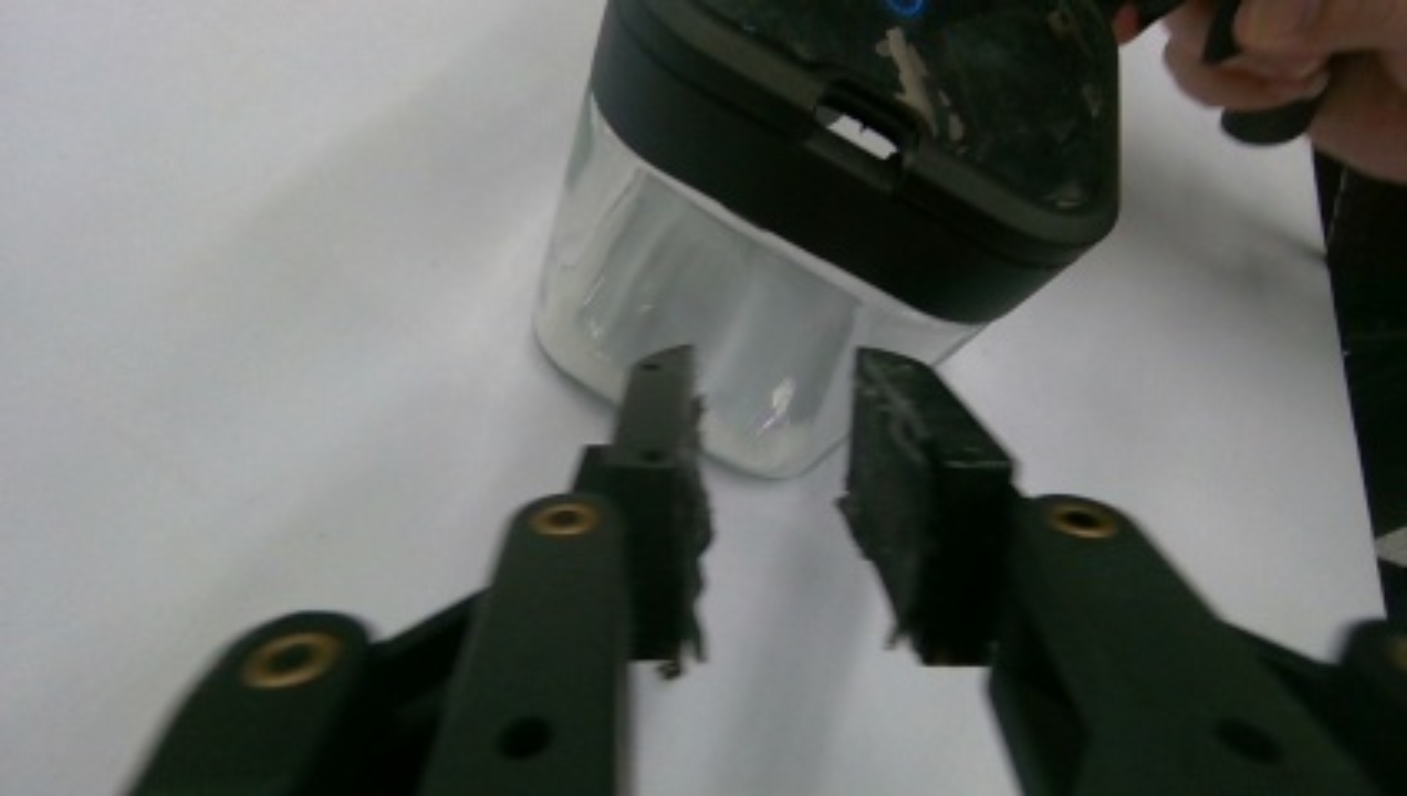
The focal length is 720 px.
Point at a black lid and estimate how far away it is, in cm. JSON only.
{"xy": [954, 220], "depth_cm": 8.6}
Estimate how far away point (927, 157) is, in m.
0.084
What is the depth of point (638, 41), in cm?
8.4
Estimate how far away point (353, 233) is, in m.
0.152
